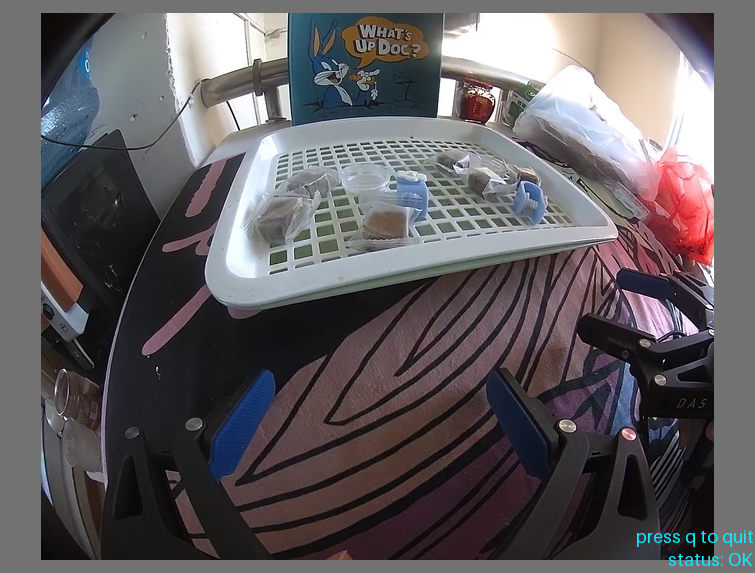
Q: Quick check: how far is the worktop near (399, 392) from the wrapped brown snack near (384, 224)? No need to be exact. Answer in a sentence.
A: In the real scene, the worktop near (399, 392) and the wrapped brown snack near (384, 224) are separated by 9 centimetres, point to point.
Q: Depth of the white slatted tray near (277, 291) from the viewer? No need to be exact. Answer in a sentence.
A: Looking through the camera, the white slatted tray near (277, 291) is about 10 centimetres away.
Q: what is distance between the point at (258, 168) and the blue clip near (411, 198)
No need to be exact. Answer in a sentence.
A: Between the point at (258, 168) and the blue clip near (411, 198), the distance is 14 centimetres.
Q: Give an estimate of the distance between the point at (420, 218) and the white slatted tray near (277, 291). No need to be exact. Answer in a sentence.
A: The distance separating the point at (420, 218) and the white slatted tray near (277, 291) is roughly 11 centimetres.
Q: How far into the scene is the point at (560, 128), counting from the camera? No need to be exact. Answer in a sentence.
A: Relative to the camera, the point at (560, 128) sits at a depth of 31 centimetres.
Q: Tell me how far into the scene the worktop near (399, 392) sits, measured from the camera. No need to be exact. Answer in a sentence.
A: The camera is separated from the worktop near (399, 392) by 11 centimetres.
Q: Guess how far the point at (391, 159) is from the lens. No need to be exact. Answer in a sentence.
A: The point at (391, 159) appears at a camera distance of 24 centimetres.
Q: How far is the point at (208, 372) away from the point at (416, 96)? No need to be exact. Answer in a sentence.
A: The actual distance between the point at (208, 372) and the point at (416, 96) is close to 48 centimetres.
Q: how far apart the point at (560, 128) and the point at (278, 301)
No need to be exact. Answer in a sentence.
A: distance from the point at (560, 128) to the point at (278, 301) is roughly 52 centimetres
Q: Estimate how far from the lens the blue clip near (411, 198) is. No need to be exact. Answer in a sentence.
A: The blue clip near (411, 198) has a depth from the camera of 15 centimetres.
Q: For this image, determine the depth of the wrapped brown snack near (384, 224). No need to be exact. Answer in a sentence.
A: The camera depth at the wrapped brown snack near (384, 224) is 14 centimetres.
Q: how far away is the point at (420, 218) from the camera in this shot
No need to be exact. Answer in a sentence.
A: The range from the camera to the point at (420, 218) is 17 centimetres.
